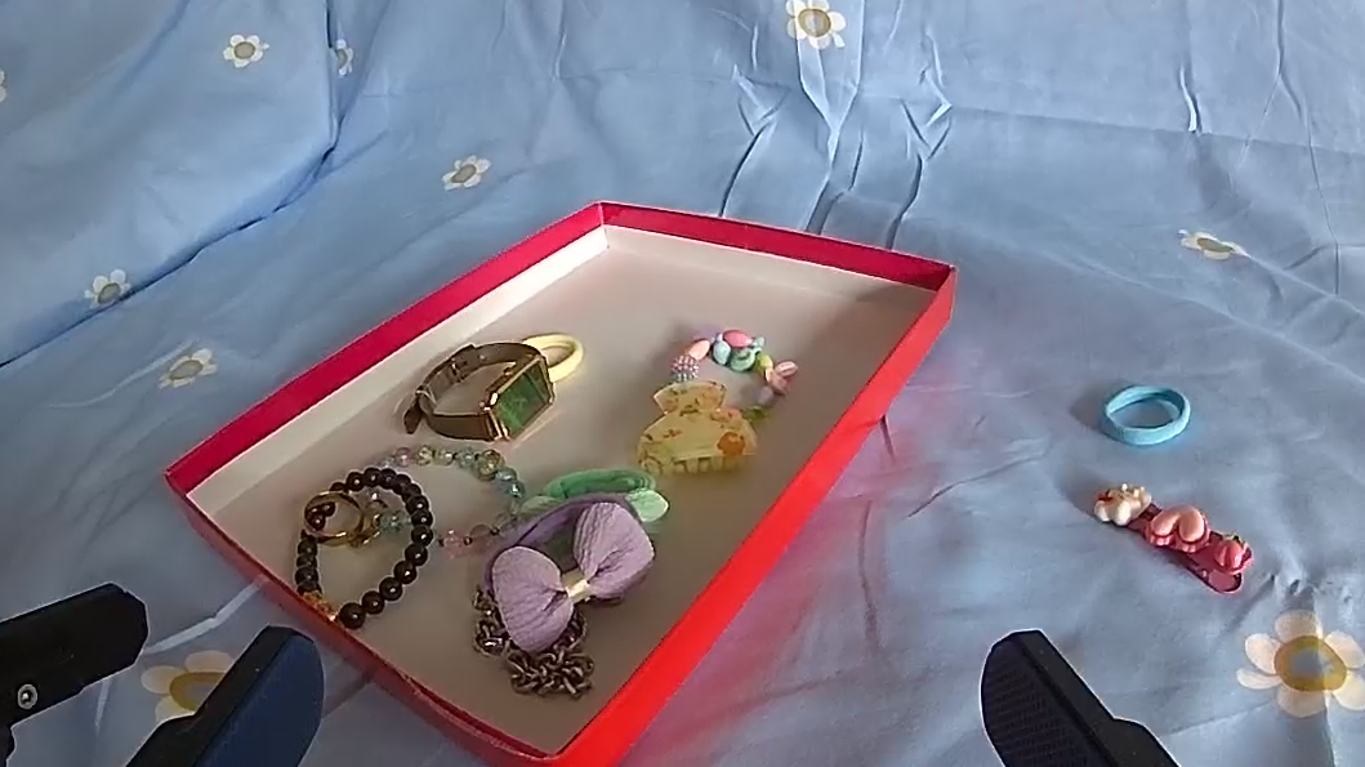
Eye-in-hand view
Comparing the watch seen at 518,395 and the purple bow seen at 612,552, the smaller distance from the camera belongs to the purple bow.
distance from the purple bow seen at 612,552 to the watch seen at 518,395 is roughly 11.2 cm
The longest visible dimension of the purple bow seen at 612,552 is 4.7 cm.
